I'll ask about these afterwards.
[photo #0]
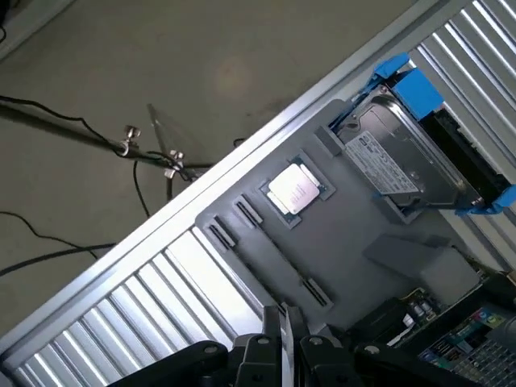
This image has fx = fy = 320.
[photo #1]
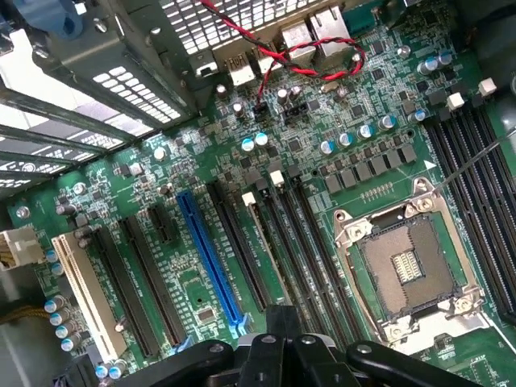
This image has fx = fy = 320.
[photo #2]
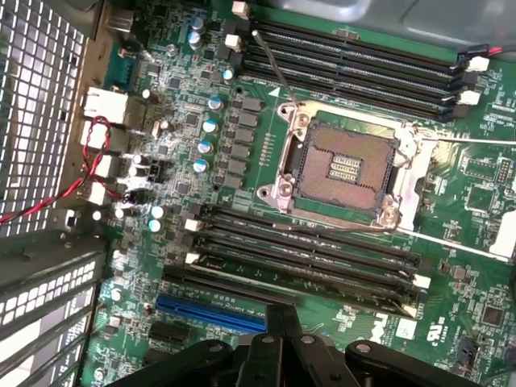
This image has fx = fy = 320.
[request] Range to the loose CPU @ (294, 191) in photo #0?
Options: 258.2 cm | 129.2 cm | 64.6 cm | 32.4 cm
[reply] 32.4 cm
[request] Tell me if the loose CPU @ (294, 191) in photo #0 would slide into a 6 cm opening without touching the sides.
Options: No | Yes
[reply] Yes
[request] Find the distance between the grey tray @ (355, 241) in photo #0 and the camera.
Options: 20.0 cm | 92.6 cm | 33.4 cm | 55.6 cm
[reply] 33.4 cm
